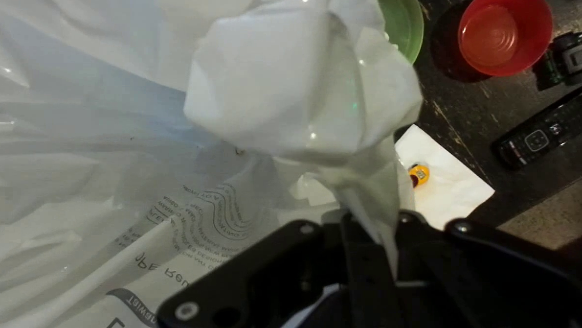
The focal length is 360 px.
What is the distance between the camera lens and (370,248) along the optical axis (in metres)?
0.102

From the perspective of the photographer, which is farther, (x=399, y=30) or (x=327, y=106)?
(x=399, y=30)

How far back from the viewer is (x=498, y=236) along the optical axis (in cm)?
11.4

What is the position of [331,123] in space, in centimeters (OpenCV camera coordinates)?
(1.3, -1.3, 11.3)

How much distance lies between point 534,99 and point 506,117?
45mm

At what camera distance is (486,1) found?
50.7 cm

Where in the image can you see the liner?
(274, 92)

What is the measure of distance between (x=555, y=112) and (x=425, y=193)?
0.217 m

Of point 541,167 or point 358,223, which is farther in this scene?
point 541,167

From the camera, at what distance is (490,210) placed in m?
0.577

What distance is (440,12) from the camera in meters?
0.538

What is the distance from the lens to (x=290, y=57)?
11.2 centimetres

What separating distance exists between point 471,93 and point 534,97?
0.090m

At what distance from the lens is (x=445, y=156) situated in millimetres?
572

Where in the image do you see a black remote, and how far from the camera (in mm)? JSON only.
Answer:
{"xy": [538, 130], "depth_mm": 527}

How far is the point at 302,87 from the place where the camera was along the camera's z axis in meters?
0.111

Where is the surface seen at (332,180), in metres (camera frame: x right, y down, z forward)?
(0.015, 0.006, 0.128)

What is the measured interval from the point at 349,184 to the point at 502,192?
1.777ft

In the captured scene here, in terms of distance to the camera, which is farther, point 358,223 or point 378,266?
point 358,223
